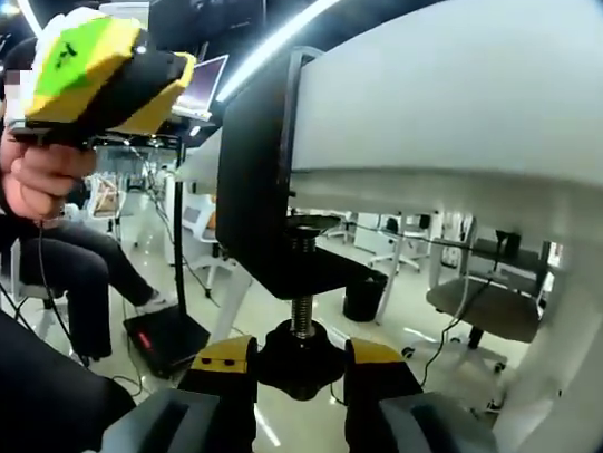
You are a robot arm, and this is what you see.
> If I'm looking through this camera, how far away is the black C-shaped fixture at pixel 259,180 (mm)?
Approximately 56 mm.
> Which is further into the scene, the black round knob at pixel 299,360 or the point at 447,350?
The farther one is the point at 447,350.
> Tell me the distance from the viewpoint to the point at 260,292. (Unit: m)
The camera is 1.588 m from the point at 260,292.
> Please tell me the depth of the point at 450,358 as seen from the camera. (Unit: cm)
It's 88.4 cm away.
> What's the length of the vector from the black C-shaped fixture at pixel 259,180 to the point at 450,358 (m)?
Around 1.324 m.
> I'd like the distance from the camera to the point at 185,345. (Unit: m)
About 0.787 m.
